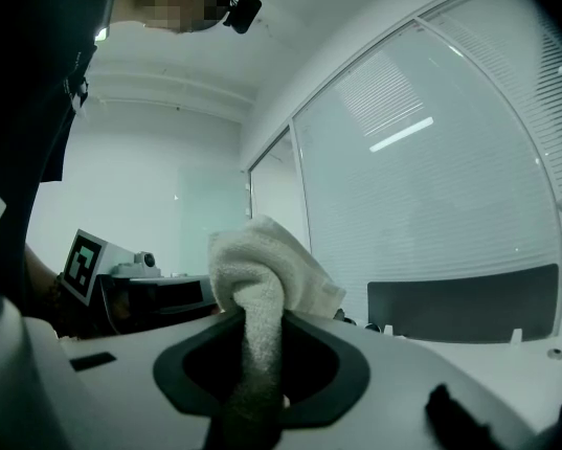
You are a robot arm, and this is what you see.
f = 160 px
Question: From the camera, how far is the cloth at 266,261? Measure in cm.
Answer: 10.0

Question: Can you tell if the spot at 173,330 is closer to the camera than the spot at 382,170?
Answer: yes

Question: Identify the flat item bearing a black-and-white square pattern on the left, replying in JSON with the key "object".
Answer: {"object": "fiducial marker"}

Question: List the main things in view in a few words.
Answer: Cloth, black gripper, white table, patterned marker, dark panel, glass partition, person

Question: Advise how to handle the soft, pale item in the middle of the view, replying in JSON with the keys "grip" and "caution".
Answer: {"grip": "pinch a bunched fold firmly between the fingers", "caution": "keep the loose ends from snagging on nearby things"}

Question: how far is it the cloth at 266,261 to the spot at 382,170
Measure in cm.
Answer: 85.6

